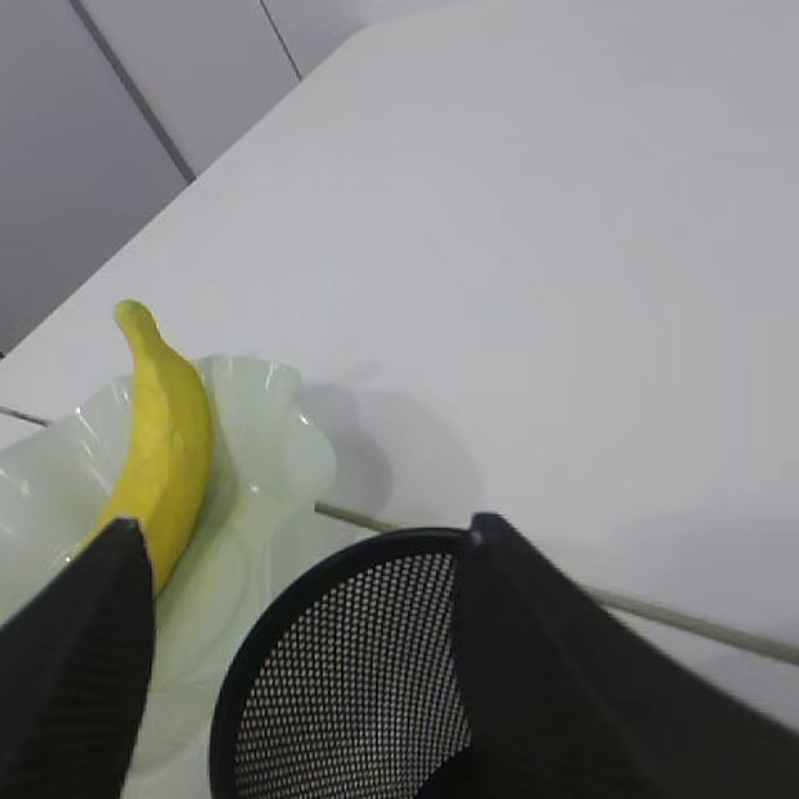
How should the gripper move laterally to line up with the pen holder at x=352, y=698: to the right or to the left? Right.
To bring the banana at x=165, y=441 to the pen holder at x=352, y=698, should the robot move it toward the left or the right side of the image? Right.
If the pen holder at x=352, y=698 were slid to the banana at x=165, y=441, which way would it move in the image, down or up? Up.
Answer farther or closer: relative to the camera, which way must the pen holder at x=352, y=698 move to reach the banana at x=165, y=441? Farther.
